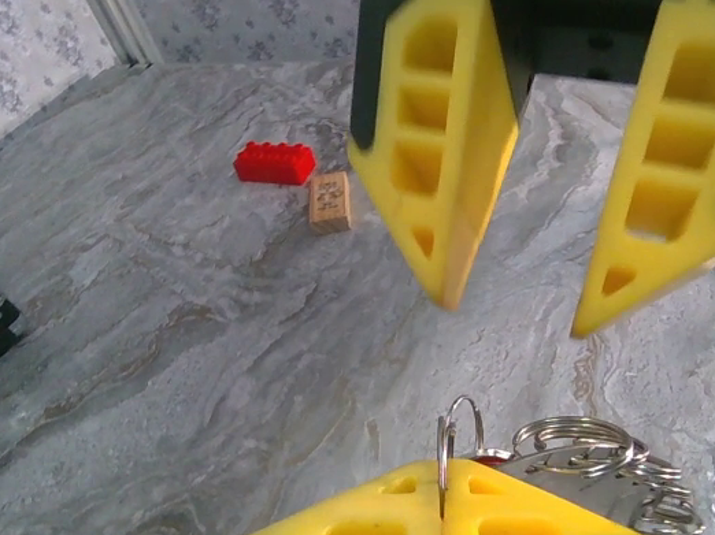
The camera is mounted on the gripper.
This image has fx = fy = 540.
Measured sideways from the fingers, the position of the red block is 13.3 cm to the left.
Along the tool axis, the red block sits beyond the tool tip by 39.1 cm.
